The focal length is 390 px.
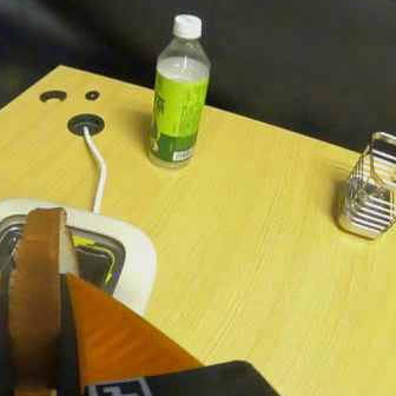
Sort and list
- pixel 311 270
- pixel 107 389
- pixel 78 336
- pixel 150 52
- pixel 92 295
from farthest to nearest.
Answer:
pixel 150 52
pixel 311 270
pixel 92 295
pixel 78 336
pixel 107 389

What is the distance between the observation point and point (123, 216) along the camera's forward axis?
449 mm

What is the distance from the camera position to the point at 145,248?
8.64 inches

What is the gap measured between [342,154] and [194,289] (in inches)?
13.86

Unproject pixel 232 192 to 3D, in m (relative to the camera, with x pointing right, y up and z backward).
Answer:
(0.046, 0.007, -0.504)

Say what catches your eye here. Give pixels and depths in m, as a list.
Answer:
- white toaster (129, 266): 0.210 m
- pale wooden bench (276, 254): 0.447 m

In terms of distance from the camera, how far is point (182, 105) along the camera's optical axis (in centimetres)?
44.0

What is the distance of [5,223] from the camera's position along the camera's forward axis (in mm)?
222

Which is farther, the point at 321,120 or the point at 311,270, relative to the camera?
the point at 321,120

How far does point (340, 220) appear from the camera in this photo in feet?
1.59

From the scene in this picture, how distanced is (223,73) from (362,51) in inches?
9.58

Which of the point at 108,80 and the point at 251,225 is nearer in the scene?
the point at 251,225

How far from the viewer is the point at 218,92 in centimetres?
64.9

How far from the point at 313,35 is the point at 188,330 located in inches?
18.89

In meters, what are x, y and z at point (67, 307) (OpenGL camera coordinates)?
(-0.041, -0.044, -0.123)

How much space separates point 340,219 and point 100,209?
307 millimetres

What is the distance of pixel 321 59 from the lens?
0.55 m

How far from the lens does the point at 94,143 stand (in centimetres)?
53.5
